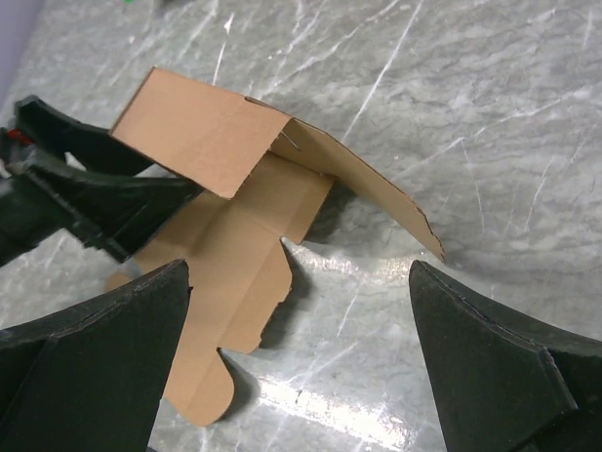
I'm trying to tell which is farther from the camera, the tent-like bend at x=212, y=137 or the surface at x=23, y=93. the surface at x=23, y=93
